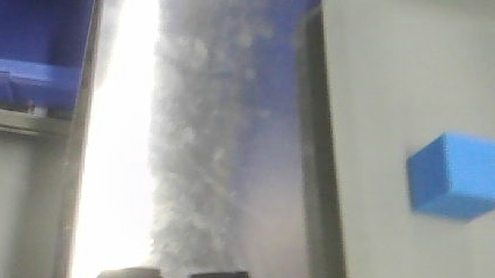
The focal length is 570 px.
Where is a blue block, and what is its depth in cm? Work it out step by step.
Location: (459, 175)
Edges: (455, 134), (464, 219)
Size in the image = √((464 − 455)² + (219 − 134)²) = 85 px
Actual size ≈ 4.8 cm
Distance = focal length × actual size ÷ size in the image = 570 × 4.8 ÷ 85 = 32.2 cm
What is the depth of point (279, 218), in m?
0.312
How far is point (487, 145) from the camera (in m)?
0.310
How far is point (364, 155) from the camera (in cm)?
33.1
